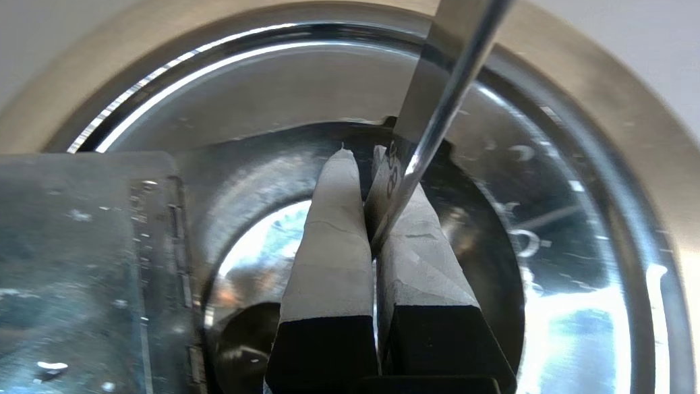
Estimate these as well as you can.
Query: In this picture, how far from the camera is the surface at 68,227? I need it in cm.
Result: The camera is 14.2cm from the surface at 68,227.
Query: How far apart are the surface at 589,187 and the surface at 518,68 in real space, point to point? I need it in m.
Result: Approximately 0.056m.
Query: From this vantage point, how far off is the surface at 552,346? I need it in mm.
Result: 151mm or so.
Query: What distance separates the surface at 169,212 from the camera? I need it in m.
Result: 0.158m.
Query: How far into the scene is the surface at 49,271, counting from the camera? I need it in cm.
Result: Close to 13.5cm.
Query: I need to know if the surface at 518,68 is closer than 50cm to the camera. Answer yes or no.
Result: Yes.
